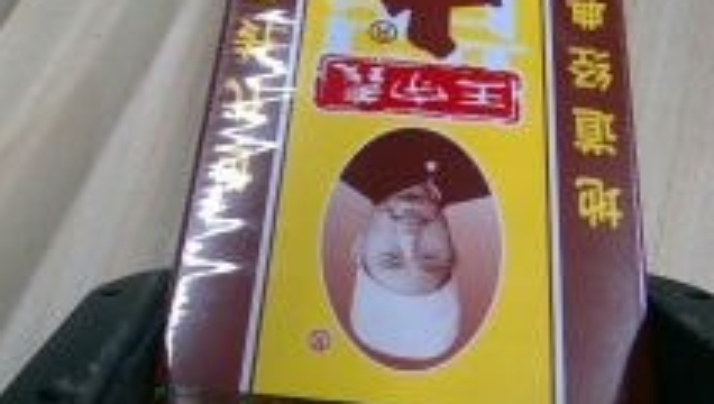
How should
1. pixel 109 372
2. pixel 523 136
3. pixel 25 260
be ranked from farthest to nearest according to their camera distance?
pixel 25 260 > pixel 523 136 > pixel 109 372

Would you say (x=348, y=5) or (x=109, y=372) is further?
(x=348, y=5)

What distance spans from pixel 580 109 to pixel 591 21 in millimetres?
14

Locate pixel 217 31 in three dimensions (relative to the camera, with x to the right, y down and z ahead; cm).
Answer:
(-2.6, -3.1, 14.0)

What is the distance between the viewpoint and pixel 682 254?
0.395ft

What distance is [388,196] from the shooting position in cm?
8.4

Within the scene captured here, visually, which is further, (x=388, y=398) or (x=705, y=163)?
(x=705, y=163)

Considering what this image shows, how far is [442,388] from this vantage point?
0.075m

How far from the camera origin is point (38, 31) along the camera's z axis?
138mm

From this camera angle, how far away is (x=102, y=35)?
5.45 inches

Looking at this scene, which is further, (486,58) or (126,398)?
(486,58)

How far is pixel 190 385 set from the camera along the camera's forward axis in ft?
0.245

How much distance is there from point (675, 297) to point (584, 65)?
3.1 cm

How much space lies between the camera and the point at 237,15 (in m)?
0.096

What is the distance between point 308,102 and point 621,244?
4.0 centimetres

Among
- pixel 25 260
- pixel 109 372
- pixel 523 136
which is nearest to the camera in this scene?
pixel 109 372

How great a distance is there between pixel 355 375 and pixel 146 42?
8.8 centimetres

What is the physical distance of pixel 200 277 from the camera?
0.080m

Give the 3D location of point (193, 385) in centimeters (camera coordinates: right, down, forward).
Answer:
(-1.7, 1.9, 7.5)

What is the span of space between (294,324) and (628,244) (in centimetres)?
3.8

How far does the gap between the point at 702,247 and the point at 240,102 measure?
0.080 metres

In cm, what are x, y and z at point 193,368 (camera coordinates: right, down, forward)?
(-1.7, 1.8, 7.6)

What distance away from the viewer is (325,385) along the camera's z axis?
0.075m
